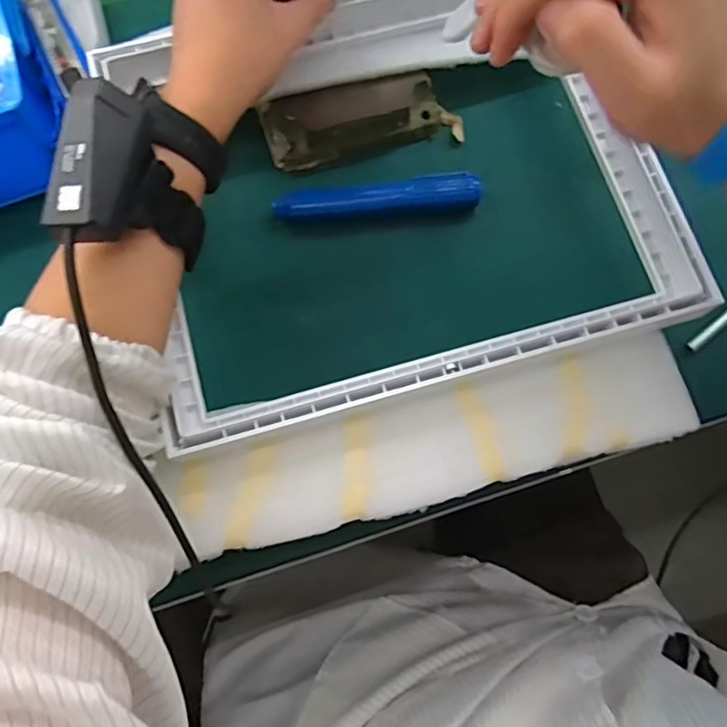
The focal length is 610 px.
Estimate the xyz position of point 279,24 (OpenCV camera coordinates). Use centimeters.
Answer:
(-4.9, -20.0, 36.1)

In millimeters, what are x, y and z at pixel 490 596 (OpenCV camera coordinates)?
(117, 214, 563)

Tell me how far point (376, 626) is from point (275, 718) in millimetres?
112

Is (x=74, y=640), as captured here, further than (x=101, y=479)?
No

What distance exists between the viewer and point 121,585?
24.6 centimetres

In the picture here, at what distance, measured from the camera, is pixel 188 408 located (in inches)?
14.02

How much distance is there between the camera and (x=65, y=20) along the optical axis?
432 mm

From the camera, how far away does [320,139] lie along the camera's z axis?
0.432 metres

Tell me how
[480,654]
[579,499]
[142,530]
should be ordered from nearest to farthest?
1. [142,530]
2. [480,654]
3. [579,499]

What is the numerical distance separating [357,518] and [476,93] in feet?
1.027

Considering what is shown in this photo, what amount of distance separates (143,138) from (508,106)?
0.266m

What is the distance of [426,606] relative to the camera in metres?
0.537

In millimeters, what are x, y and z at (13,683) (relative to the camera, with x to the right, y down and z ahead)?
(-117, 107, 204)

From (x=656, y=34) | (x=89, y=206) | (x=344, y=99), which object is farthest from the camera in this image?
(x=344, y=99)

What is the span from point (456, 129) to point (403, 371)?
0.203 meters

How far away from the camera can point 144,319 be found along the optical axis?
31.1cm

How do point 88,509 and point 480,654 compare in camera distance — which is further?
point 480,654

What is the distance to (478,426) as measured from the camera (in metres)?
0.363

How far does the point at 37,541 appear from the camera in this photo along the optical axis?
23.1cm

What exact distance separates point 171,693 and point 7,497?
107 millimetres

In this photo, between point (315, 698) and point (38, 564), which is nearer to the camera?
point (38, 564)

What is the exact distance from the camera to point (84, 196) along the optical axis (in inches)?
10.46

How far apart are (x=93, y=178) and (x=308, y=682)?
1.432ft
